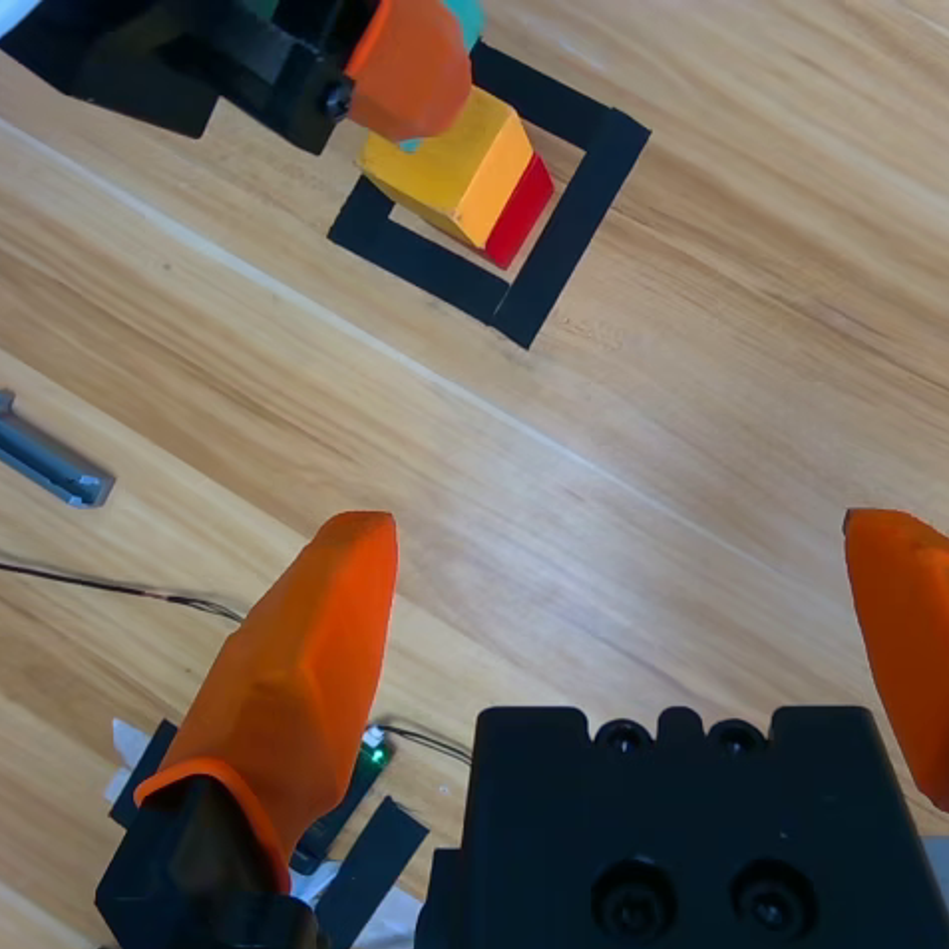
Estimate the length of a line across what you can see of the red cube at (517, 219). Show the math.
Physical span ≈ 4.3 cm
Opposite edges: (494, 264), (546, 166)
Span in the image = √((546 - 494)² + (264 - 166)²) = 111 px
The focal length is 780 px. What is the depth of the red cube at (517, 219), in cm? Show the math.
Distance = focal length × physical span / span in the image = 780 × 4.3 / 111 = 30.2 cm
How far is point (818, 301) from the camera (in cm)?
31.3
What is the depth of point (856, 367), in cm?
31.3
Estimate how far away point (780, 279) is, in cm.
31.4
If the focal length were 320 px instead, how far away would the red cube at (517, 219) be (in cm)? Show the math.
Distance = focal length × physical span / span in the image = 320 × 4.3 / 111 = 12.4 cm
